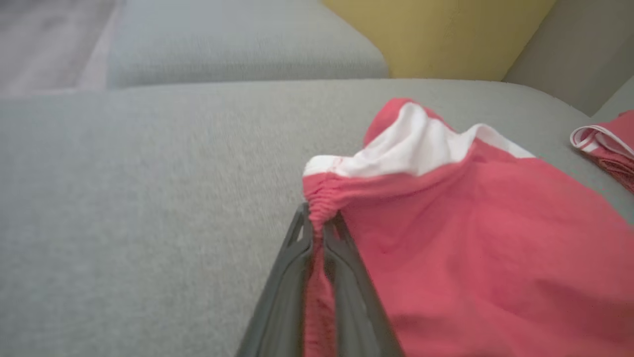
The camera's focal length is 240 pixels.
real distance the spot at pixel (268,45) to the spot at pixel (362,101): 27 centimeters.
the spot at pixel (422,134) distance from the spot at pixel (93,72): 134 centimeters.
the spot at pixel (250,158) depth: 19 centimeters.
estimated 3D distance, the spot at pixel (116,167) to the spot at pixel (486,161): 25 centimeters.
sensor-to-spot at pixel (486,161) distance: 16 centimeters.
